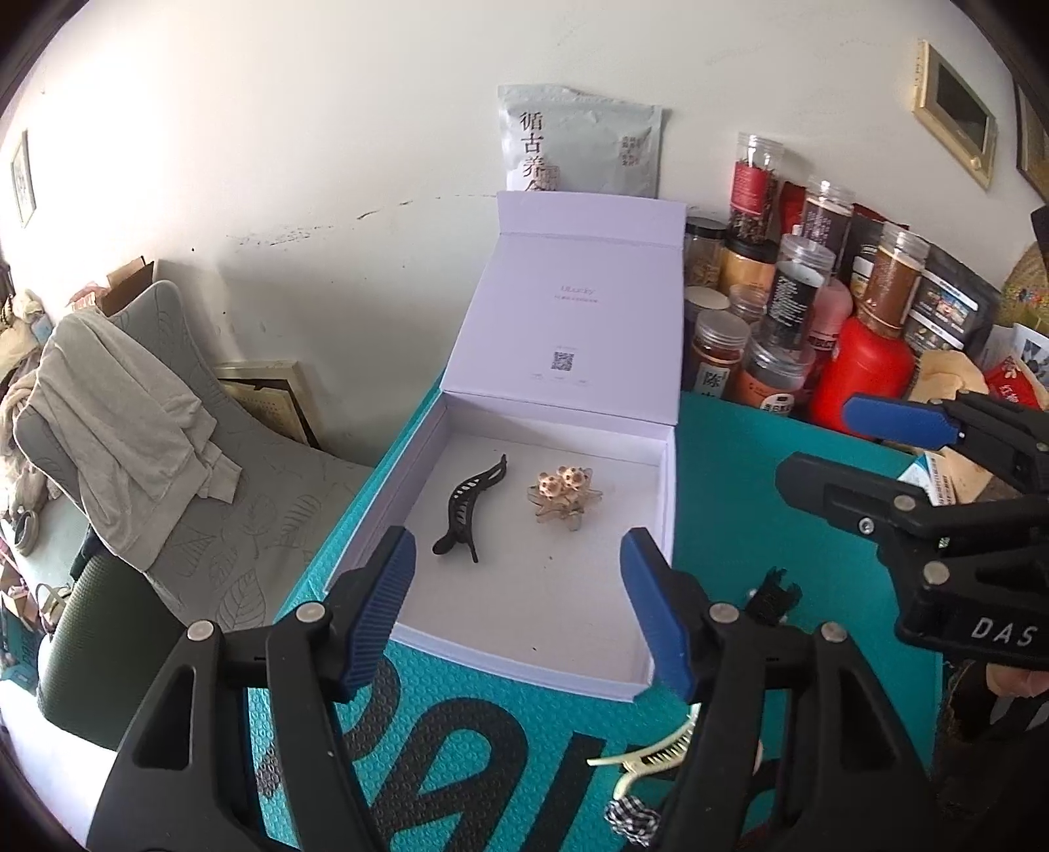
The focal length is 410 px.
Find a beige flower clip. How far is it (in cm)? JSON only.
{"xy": [560, 497], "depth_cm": 33.1}
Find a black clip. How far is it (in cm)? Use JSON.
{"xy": [468, 508], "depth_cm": 34.5}
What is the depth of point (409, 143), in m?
0.448
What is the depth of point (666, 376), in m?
0.363
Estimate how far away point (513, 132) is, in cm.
40.3
